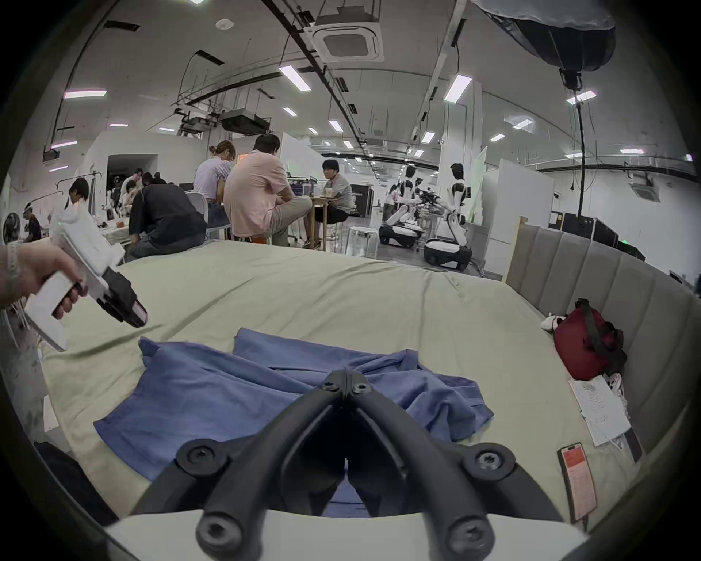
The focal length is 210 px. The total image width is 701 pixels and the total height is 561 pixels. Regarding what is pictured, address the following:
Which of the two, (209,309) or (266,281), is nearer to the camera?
(209,309)

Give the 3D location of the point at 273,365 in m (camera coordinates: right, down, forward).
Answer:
(-0.130, 0.142, 0.319)

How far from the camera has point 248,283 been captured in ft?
2.010

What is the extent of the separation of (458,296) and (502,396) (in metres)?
0.459

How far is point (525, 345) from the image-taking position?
430 millimetres

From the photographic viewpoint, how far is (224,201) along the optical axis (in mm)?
1236

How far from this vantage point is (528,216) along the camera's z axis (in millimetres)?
2277

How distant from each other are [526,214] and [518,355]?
3.144 meters

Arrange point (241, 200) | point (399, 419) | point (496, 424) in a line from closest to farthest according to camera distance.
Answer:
point (399, 419), point (496, 424), point (241, 200)

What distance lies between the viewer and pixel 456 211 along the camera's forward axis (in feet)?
9.354

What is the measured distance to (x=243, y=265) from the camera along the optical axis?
29.70 inches

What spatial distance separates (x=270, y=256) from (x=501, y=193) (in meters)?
3.099

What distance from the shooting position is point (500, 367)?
0.362m

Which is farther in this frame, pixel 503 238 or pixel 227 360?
pixel 503 238

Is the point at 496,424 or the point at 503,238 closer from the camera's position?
the point at 496,424

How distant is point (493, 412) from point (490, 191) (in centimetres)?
310.6

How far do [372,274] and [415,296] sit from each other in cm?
21.0

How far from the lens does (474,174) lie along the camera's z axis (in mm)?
2573

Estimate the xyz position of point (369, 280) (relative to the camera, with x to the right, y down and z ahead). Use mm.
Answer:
(68, -3, 752)

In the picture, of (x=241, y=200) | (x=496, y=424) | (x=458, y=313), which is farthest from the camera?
(x=241, y=200)

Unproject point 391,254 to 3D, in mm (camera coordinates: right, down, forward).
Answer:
(621, -401, 3117)

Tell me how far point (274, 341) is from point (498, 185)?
328.1 centimetres

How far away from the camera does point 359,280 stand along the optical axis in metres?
0.741
